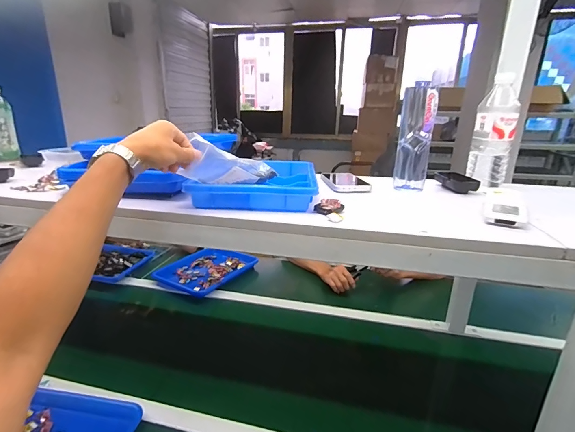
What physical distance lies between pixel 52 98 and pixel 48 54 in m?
0.279

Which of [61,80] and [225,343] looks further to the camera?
[61,80]

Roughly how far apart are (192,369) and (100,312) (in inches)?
18.32

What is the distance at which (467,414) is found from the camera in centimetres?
85.4

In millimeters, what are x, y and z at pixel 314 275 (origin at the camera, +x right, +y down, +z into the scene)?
(95, 214, 1165)

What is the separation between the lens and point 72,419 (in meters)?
0.586

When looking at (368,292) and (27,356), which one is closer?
(27,356)

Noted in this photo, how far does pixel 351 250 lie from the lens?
1.586 feet

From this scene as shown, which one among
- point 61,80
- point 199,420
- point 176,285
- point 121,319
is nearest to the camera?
point 199,420

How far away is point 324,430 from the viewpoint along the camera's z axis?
3.650ft

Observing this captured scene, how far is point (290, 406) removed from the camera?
117.7cm

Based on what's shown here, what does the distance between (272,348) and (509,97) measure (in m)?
1.049

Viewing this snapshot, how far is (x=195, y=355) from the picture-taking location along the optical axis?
4.041ft

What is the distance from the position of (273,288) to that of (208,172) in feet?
2.368

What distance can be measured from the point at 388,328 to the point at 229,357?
23.34 inches

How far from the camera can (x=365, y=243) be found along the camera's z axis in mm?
475

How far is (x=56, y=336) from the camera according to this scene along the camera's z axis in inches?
11.91

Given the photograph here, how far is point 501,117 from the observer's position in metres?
0.630

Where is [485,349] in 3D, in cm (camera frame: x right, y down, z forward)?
(49.1, 33.3, 83.5)

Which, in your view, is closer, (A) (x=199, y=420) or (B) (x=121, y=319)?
(A) (x=199, y=420)

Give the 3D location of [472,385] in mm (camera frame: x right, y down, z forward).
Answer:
(469, 431, 849)

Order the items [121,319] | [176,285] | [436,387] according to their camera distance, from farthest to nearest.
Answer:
[121,319] → [176,285] → [436,387]

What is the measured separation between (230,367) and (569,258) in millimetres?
1103
